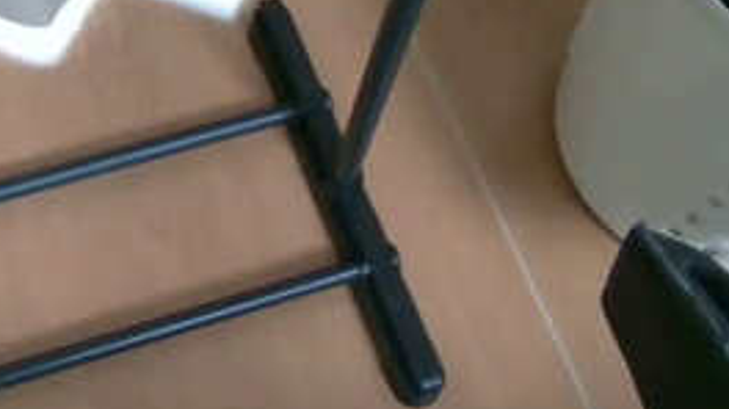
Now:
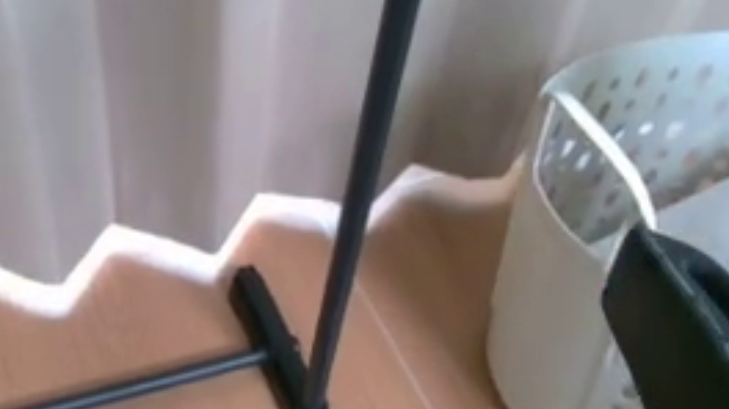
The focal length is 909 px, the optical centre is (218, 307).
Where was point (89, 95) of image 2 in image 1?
out of view
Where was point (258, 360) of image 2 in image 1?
[282, 119]
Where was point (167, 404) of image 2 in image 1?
[174, 173]
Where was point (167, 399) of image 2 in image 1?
[174, 166]
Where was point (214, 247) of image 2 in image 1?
out of view
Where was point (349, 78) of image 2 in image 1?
out of view
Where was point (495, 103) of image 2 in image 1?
out of view
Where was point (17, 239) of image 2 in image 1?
out of view
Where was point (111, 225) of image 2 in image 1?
out of view
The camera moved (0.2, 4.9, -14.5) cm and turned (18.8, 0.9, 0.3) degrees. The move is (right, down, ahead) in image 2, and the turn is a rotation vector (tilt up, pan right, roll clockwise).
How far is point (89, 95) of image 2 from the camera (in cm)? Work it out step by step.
In image 1: out of view, so can't triangulate
Depth by eye ≈ 93.7 cm
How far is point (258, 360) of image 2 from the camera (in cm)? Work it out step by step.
In image 1: (282, 119)
Lens distortion: small
Without the rotation = (282, 119) rotated by (-18.8, -0.9, -0.3) degrees = (267, 420)
Shift in y = 420 - 360 = 60 px
Pixels from centre = 420 - 307 = 113 px
Depth = (focal length × move down - pixels from centre × move ahead) / shift = (909 × 4.9 - 113 × (-14.5)) / 60 = (4454.1 - (-1638.5)) / 60 = 6092.6 / 60 = 101.5 cm
